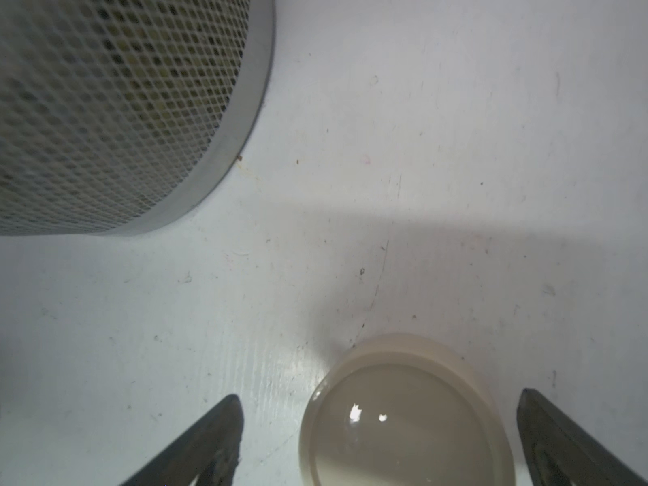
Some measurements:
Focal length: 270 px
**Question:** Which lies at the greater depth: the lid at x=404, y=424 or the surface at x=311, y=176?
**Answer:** The surface at x=311, y=176.

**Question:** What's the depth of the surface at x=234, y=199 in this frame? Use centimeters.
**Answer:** The depth is 14.6 centimeters.

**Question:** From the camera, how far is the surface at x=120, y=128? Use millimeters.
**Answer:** Roughly 100 millimeters from the viewpoint.

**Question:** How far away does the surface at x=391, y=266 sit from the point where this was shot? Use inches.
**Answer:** Somewhere near 4.6 inches.

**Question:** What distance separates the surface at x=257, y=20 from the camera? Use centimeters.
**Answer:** Somewhere near 12.7 centimeters.

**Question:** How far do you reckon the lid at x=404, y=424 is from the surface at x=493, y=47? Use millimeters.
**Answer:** Around 144 millimeters.

